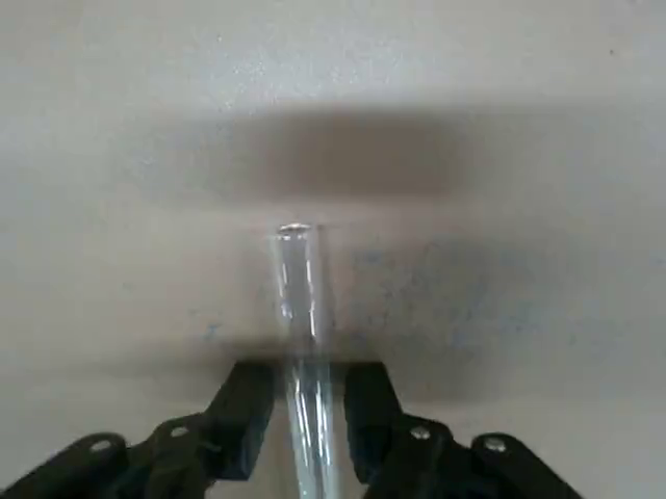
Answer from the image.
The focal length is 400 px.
Give me the range from the camera to the thermometer at x=300, y=292. Tell me briefly.
=> It's roughly 15.5 centimeters from the lens.
Give me the range from the camera to the surface at x=260, y=282. Tell me briefly.
=> It's roughly 15.5 centimeters from the lens.
Give me the range from the camera to the surface at x=146, y=339. Tell me briefly.
=> It's roughly 16.5 centimeters from the lens.
Give me the range from the camera to the surface at x=304, y=423. Tell me briefly.
=> It's roughly 16.9 centimeters from the lens.
Give me the range from the camera to the surface at x=106, y=419. Tell me briefly.
=> It's roughly 17.8 centimeters from the lens.
Give me the range from the camera to the surface at x=303, y=279. Tell me briefly.
=> It's roughly 15.3 centimeters from the lens.
